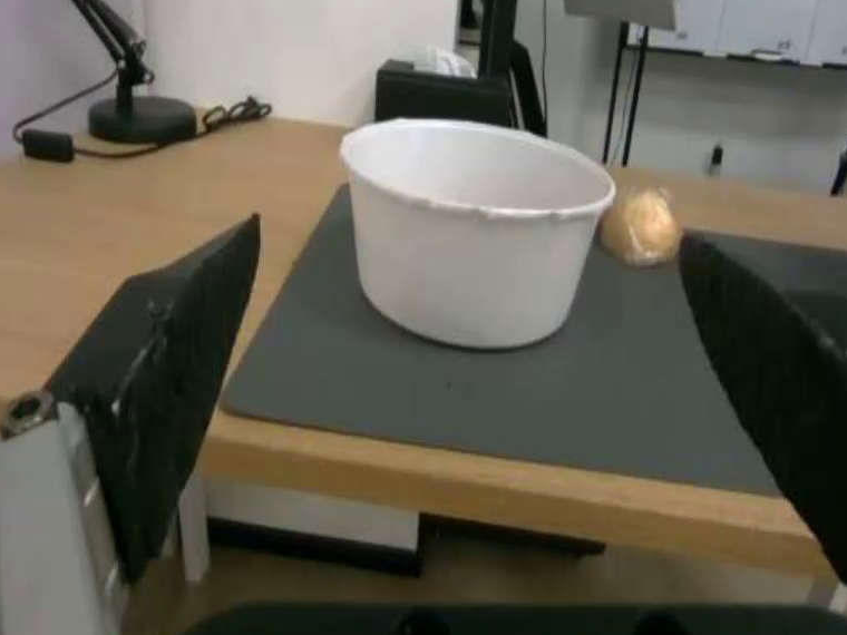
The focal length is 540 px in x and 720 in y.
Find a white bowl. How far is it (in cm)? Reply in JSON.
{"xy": [476, 216], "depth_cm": 35.7}
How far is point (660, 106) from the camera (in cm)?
309.7
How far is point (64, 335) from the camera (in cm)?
38.2
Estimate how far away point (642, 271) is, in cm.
55.5
